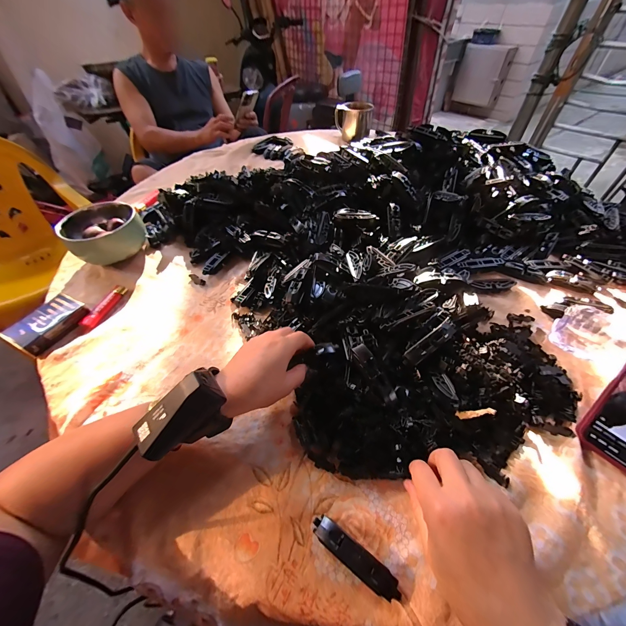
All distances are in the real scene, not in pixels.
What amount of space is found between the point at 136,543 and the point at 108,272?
0.411m

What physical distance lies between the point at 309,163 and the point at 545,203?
0.458 m

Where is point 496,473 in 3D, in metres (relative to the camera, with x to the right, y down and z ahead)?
(0.185, 0.161, 0.277)

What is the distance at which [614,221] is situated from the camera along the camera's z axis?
0.496m

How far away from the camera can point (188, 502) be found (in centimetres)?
26.7

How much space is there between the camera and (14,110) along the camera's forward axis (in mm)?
1803

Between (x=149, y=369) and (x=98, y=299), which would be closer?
(x=149, y=369)

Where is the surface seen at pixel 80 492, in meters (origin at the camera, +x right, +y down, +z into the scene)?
(-0.194, 0.150, 0.230)

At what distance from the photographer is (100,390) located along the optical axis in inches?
13.10

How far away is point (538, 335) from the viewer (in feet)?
1.276

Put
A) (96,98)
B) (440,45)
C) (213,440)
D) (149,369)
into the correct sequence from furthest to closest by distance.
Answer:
(440,45) > (96,98) > (149,369) > (213,440)

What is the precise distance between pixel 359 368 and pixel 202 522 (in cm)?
21.3

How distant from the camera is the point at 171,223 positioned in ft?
1.689

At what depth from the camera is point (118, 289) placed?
44.8cm

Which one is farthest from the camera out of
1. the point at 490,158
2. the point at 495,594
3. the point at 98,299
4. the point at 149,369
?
the point at 490,158

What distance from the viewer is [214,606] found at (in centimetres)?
23.0

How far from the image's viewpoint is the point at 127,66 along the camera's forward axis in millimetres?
1075

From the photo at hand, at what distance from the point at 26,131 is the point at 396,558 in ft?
8.882

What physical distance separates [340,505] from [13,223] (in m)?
1.675

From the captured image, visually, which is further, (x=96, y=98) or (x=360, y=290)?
(x=96, y=98)

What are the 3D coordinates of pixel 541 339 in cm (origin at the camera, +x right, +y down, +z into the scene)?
(31.9, 3.7, 38.4)

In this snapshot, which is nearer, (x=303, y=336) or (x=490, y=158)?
(x=303, y=336)

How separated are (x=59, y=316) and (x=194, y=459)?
1.004ft
